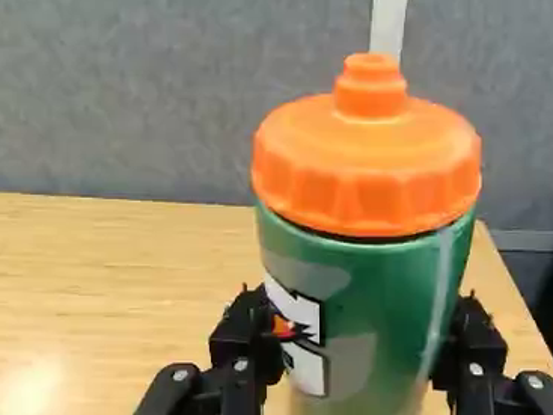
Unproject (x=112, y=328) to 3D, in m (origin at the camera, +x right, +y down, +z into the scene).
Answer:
(-0.162, 0.123, 0.408)

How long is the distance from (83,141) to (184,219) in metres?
0.20

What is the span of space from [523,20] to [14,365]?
2.188ft

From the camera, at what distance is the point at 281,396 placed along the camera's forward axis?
0.33 metres

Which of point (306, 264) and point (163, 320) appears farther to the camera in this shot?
point (163, 320)

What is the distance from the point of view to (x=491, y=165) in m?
0.50

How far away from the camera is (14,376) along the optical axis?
1.214 feet

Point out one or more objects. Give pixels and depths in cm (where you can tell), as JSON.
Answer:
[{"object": "table", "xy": [58, 320], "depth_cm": 42.2}, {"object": "green bottle", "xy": [368, 367]}]

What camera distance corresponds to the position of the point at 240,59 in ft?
1.67

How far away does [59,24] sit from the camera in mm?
534

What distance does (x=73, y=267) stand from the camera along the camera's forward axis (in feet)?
1.62

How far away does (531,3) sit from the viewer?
0.39 m

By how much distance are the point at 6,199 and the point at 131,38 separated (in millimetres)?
323

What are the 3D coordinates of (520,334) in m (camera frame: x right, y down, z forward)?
(0.263, 0.139, 0.342)

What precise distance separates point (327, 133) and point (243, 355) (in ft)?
0.26

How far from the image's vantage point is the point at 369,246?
0.289ft

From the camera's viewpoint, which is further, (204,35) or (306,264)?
(204,35)

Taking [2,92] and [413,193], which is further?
[2,92]
